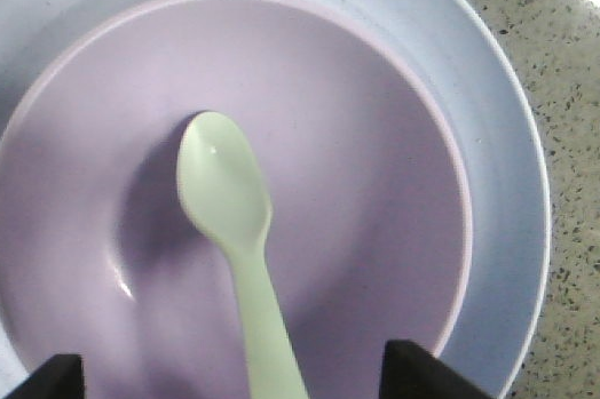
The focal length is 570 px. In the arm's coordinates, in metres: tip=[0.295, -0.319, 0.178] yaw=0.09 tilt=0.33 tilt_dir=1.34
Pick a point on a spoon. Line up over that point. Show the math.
Spoon: at (223, 194)
Going straight down, the gripper lands at: (199, 310)
Offset right in the picture: about 0.007 m
Offset up in the picture: about 0.042 m
Picture right, in the arm's axes = (cos(yaw), sin(yaw)) = (cos(0.09), sin(0.09)) = (0.996, 0.090)
Picture up, in the arm's axes = (-sin(yaw), cos(yaw)) = (-0.090, 0.996)
Move = offset right * picture right + offset up * picture up = 0.007 * (0.996, 0.090) + 0.042 * (-0.090, 0.996) = (0.003, 0.042) m
New position = tip + move = (0.295, -0.319) + (0.003, 0.042) = (0.298, -0.277) m
Distance to move = sqrt(0.003^2 + 0.042^2) = 0.042 m
Lined up to begin with (within 0.02 m)? 0.042 >= 0.02, so no
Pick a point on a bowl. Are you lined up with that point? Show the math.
Bowl: at (88, 265)
Going straight down, the gripper lands at: (199, 310)
Offset right in the picture: about -0.036 m
Offset up in the picture: about 0.018 m
Picture right, in the arm's axes = (cos(yaw), sin(yaw)) = (cos(0.09), sin(0.09)) = (0.996, 0.090)
Picture up, in the arm's axes = (-sin(yaw), cos(yaw)) = (-0.090, 0.996)
Move = offset right * picture right + offset up * picture up = -0.036 * (0.996, 0.090) + 0.018 * (-0.090, 0.996) = (-0.037, 0.015) m
New position = tip + move = (0.295, -0.319) + (-0.037, 0.015) = (0.258, -0.304) m
Distance to move = sqrt((-0.037)^2 + 0.015^2) = 0.040 m
Lined up (within 0.02 m)? 0.040 >= 0.02, so no
